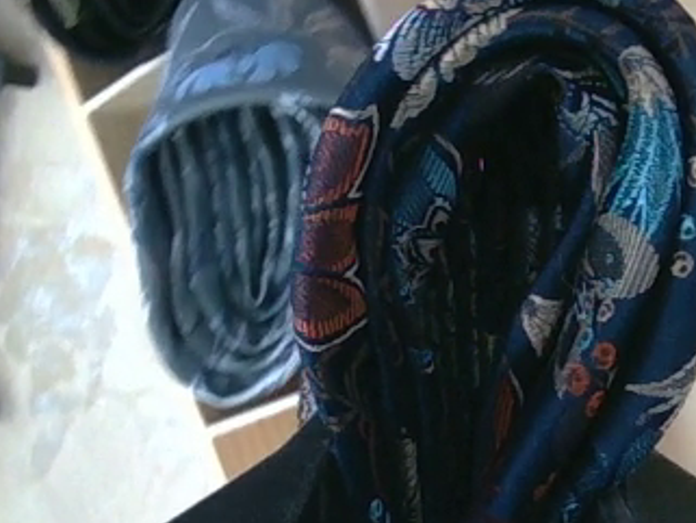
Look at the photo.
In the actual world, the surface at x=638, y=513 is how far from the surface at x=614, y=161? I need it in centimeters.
roughly 3.5 cm
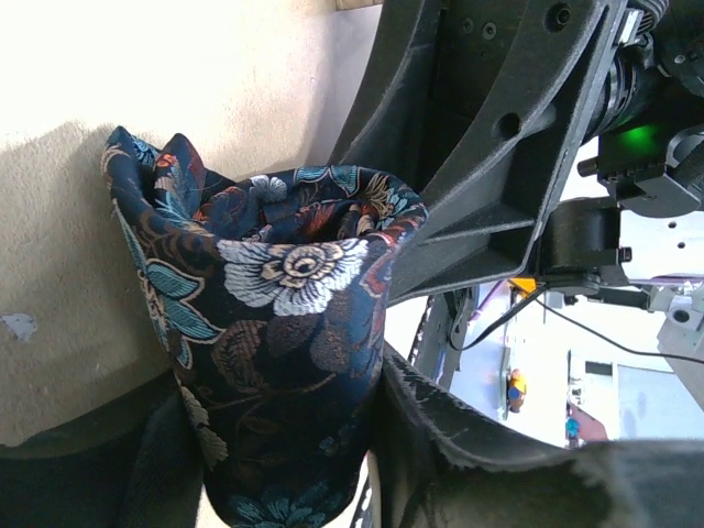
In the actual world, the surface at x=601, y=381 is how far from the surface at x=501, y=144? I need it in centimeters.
roughly 359.1 cm
